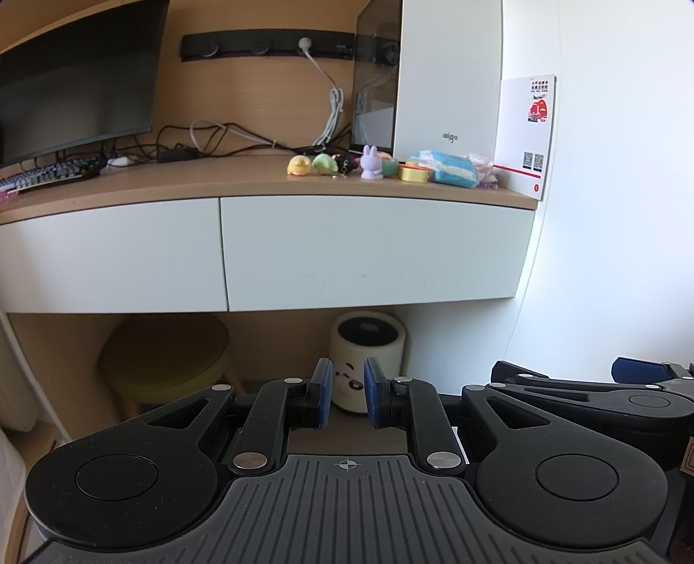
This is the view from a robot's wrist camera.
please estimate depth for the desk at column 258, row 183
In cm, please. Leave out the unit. 36.1
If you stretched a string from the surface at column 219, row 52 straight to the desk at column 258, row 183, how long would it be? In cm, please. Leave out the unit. 64.7
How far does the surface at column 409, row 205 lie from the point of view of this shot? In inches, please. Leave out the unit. 16.2
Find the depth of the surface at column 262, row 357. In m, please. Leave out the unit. 1.091
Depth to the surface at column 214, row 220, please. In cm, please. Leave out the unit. 36.7
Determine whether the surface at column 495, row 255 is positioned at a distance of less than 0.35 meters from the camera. No.
